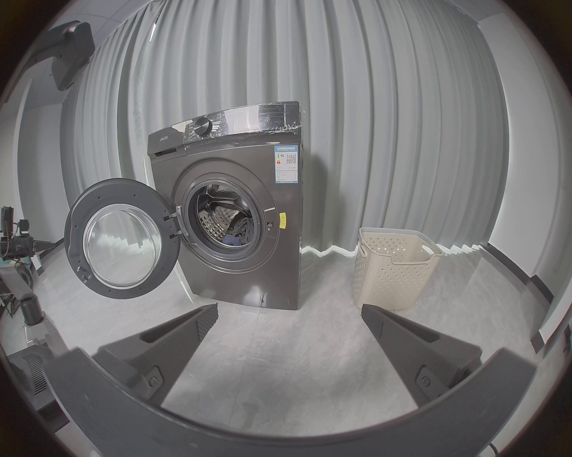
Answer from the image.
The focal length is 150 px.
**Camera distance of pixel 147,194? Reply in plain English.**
It's about 420 mm away.

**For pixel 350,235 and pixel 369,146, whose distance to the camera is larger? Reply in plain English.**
That's pixel 350,235.

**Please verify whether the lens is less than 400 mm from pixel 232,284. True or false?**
False.

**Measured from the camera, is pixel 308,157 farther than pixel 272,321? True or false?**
True.

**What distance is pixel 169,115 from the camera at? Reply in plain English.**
I'd estimate 834 mm.

